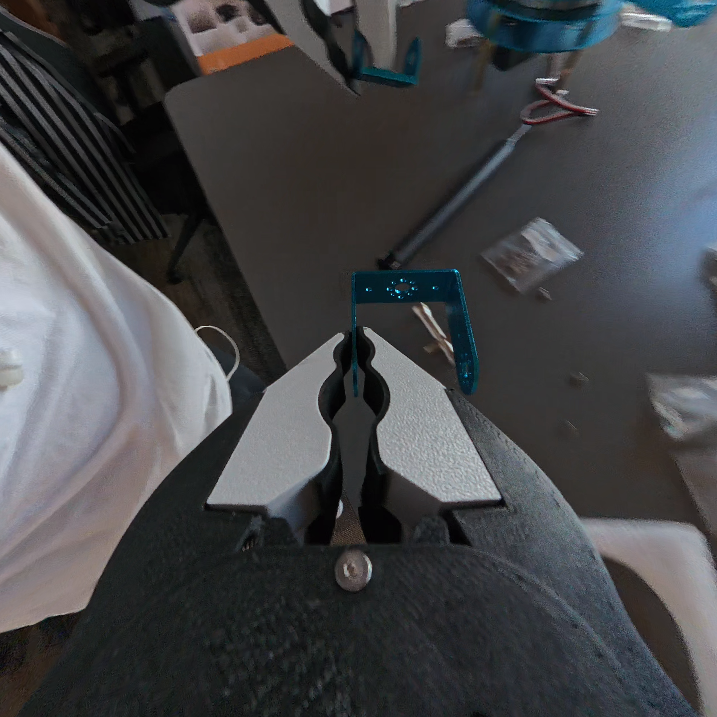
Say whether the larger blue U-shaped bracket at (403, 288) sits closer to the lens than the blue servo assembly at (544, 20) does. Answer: Yes
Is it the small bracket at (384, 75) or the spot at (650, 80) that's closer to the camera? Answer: The small bracket at (384, 75)
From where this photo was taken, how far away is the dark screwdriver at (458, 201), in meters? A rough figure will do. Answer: About 0.23 m
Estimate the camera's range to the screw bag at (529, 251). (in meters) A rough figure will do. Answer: About 0.23 m
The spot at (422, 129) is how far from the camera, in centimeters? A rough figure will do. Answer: About 28 cm
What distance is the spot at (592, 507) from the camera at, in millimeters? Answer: About 169 mm
